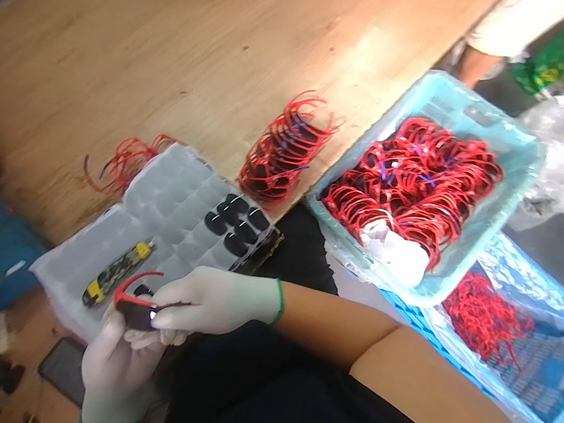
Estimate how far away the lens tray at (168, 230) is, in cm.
48.0
